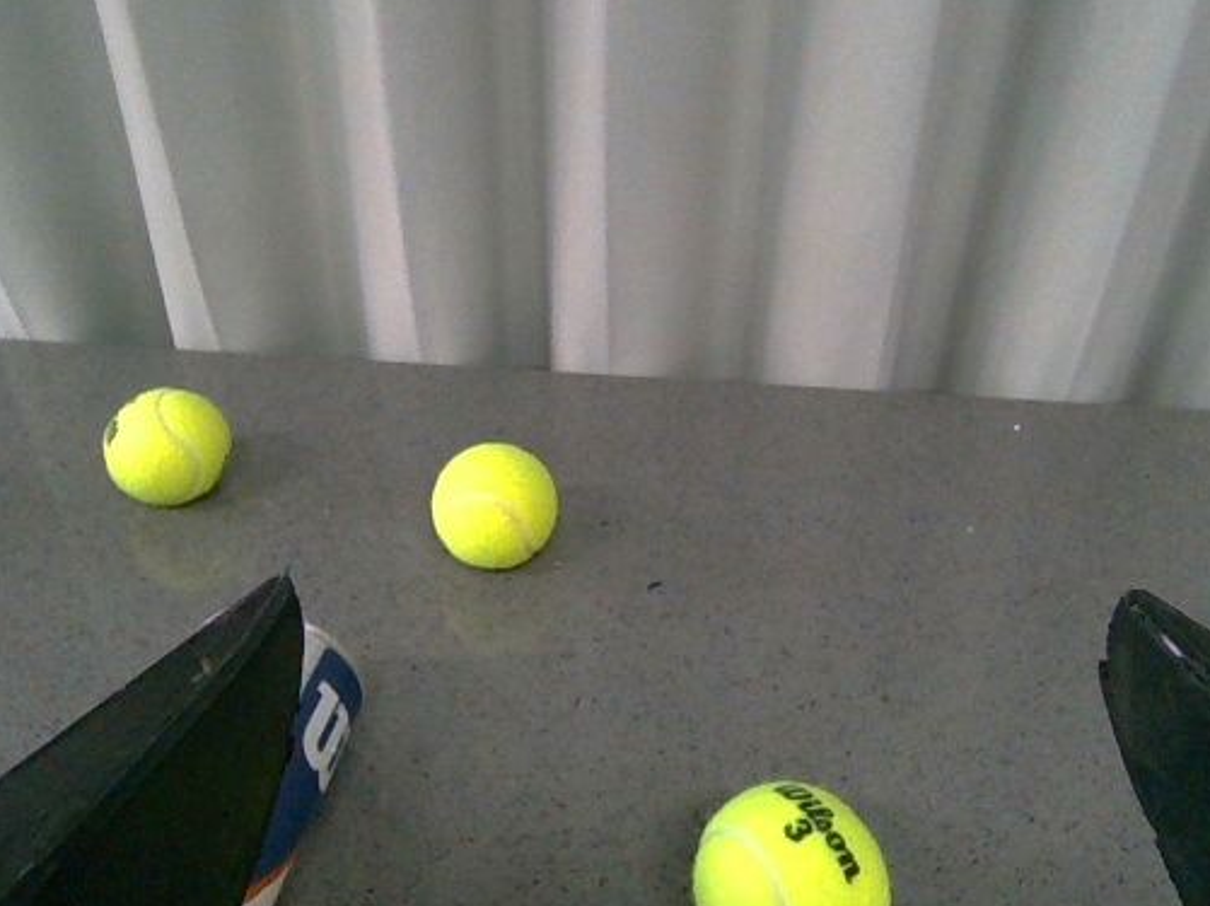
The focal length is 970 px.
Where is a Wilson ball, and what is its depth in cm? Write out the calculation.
Position in the image: (795, 873)
Edges: (691, 872), (887, 872)
Size in the image = 887 - 691 = 196 px
Real size: about 6.5 cm
Depth = focal length * real size / size in the image = 970 * 6.5 / 196 = 32.2 cm
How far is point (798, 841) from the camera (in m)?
0.309
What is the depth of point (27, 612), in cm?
49.4
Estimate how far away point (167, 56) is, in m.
0.620
